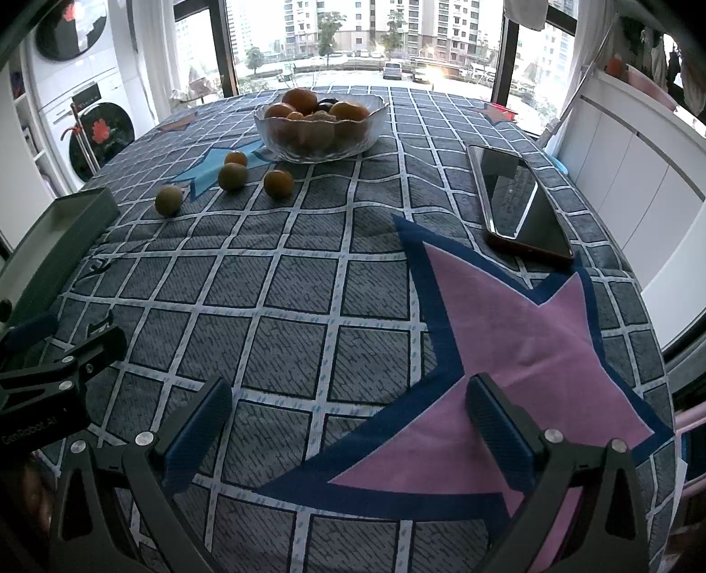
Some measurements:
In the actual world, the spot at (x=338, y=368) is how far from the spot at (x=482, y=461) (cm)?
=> roughly 7.5 centimeters
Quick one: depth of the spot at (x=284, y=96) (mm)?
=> I'd say 231 millimeters.
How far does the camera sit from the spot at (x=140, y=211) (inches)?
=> Somewhere near 8.1 inches.
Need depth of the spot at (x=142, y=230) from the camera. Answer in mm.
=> Roughly 185 millimeters.
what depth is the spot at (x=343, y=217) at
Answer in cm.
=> It's about 17.9 centimeters away.
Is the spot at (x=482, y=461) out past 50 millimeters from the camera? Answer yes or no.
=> yes
